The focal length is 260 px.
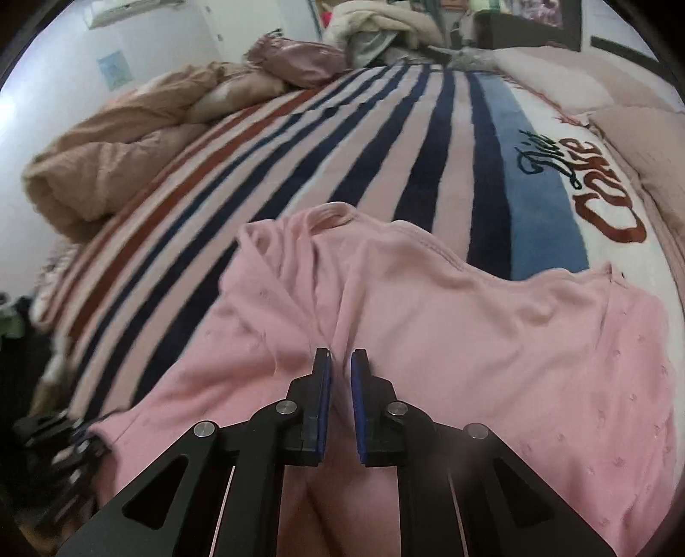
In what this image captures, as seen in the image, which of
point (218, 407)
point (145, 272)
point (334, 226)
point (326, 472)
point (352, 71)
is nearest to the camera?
point (326, 472)

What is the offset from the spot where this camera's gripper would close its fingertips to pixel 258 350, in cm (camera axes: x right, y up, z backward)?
(-4.1, 0.6, -0.2)

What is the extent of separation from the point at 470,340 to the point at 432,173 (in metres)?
0.17

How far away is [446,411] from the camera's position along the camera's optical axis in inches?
4.02

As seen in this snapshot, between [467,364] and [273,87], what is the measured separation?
83.6 cm

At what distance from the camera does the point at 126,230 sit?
13.28 inches

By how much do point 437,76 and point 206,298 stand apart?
0.75m

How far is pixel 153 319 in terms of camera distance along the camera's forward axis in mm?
192

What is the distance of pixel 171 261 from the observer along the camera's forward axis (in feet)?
0.78

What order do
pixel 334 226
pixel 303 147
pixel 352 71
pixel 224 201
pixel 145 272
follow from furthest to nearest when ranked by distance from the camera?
pixel 352 71, pixel 303 147, pixel 224 201, pixel 145 272, pixel 334 226

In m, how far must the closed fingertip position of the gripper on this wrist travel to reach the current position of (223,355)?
0.06

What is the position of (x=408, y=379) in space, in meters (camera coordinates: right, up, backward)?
(0.034, -0.041, -0.116)

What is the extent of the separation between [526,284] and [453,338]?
6.0 centimetres

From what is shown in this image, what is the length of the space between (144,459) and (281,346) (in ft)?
0.40

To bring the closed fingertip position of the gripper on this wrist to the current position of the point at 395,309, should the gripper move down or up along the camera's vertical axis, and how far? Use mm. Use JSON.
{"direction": "up", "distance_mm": 27}

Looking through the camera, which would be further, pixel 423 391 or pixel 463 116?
pixel 463 116

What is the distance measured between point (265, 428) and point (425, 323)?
94 mm

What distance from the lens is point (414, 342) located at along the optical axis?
0.13 meters

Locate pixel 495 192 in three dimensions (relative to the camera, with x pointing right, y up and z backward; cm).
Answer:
(13.5, 8.4, -18.3)

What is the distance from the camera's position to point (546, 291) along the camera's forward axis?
0.377 feet

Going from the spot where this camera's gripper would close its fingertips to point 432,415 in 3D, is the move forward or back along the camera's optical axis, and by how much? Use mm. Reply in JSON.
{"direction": "back", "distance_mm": 27}

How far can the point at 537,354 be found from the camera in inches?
3.89

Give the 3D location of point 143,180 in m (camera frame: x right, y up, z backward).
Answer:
(-0.436, 0.251, -0.440)

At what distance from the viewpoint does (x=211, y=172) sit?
360mm

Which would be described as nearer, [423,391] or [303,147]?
[423,391]

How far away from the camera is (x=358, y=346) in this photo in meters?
0.13

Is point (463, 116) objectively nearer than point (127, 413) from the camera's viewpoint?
No
